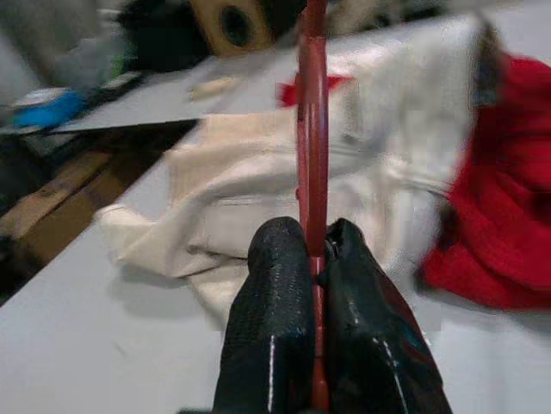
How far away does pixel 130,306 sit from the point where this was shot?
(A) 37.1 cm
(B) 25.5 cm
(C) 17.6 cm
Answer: (A)
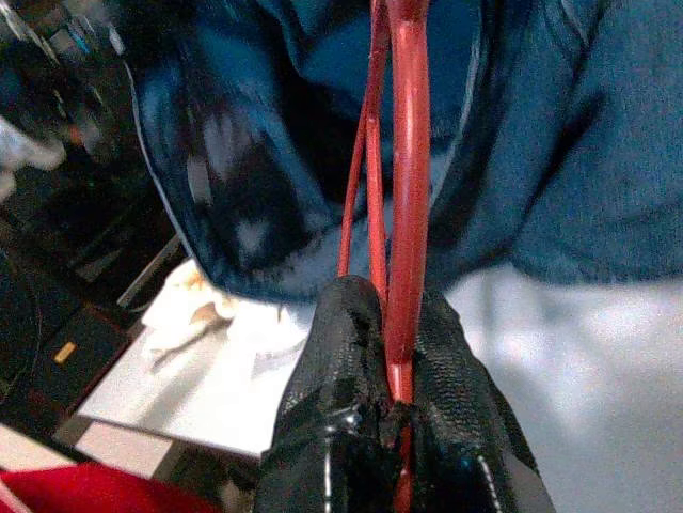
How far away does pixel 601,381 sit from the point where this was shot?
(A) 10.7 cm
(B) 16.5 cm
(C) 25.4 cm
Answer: (B)
